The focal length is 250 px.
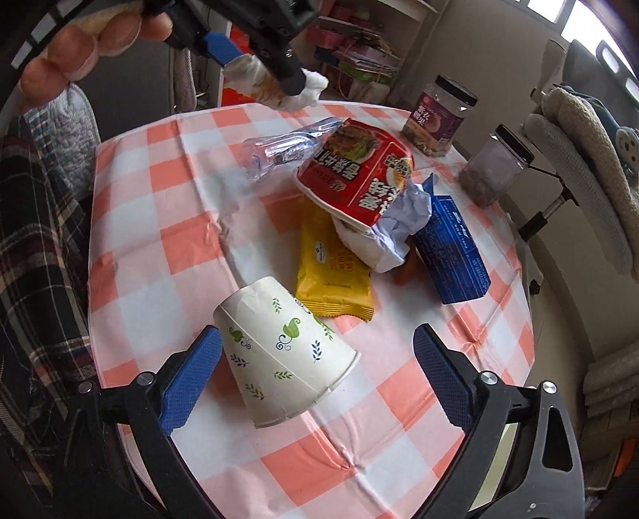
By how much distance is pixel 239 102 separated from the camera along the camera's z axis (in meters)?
0.833

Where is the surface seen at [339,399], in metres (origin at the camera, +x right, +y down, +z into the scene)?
(0.016, 0.112, 0.176)

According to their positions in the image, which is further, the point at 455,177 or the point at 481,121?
the point at 481,121

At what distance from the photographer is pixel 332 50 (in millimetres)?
980

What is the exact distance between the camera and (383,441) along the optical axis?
6.42 inches

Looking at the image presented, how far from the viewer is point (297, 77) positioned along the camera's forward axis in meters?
0.117

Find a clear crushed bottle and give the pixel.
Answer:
(280, 152)

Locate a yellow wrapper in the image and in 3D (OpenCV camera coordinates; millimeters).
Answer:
(332, 268), at (12, 7, 231)

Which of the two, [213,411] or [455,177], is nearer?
[213,411]

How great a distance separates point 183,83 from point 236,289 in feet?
1.324

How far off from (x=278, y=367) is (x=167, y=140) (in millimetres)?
336

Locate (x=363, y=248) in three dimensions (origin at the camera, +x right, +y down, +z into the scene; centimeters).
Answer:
(3.7, -1.1, 20.9)

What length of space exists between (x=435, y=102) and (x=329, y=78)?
1148 mm

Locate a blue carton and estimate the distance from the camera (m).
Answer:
[451, 248], 0.217 m

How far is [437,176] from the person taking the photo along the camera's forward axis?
0.398 meters

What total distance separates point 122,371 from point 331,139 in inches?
10.90

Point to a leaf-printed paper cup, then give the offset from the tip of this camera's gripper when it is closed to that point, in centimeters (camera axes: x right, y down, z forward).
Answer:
[280,351], offset (-2.3, 1.5, 0.3)

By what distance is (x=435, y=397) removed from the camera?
0.639 ft

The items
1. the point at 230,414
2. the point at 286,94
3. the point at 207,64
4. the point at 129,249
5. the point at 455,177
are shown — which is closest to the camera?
the point at 286,94

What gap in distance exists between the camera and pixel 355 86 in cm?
107.2

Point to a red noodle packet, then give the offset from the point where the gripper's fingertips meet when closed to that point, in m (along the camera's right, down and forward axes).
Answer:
[356, 176], offset (0.028, -0.105, 0.061)

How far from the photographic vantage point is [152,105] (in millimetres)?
290
